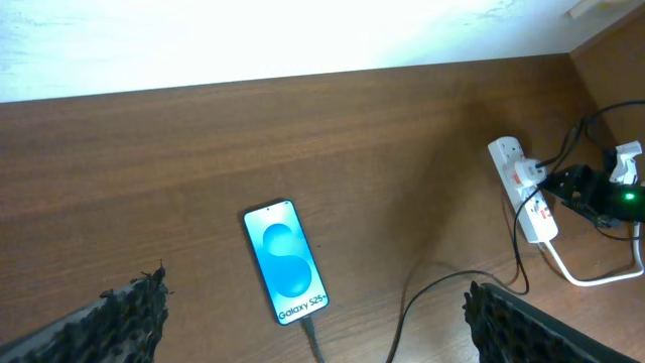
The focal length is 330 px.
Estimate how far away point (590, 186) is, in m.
0.54
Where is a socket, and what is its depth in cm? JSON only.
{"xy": [536, 220], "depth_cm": 59.9}
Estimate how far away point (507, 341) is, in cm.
8.0
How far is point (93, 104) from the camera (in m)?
0.44
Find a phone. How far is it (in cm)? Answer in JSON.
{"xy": [298, 297], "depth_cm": 44.0}
